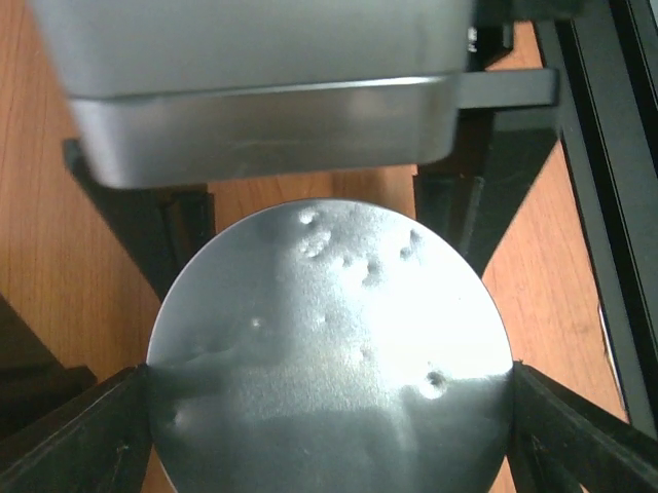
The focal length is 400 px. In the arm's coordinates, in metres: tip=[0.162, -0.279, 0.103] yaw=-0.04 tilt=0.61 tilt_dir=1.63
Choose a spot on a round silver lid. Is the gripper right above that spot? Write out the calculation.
Round silver lid: at (329, 349)
Going straight down, the gripper lands at: (328, 393)
Offset right in the picture ≈ 0.001 m
Offset up in the picture ≈ 0.011 m
Picture right, in the arm's axes = (cos(yaw), sin(yaw)) = (cos(-0.04), sin(-0.04)) = (0.999, -0.040)
Picture up, in the arm's axes = (-sin(yaw), cos(yaw)) = (0.040, 0.999)
Move = offset right × picture right + offset up × picture up = 0.001 × (0.999, -0.040) + 0.011 × (0.040, 0.999) = (0.001, 0.011) m
New position = tip + move = (0.162, -0.279) + (0.001, 0.011) = (0.163, -0.268) m
Distance to move = √(0.001² + 0.011²) = 0.011 m
Lined up (within 0.02 m)? 0.011 < 0.02, so yes
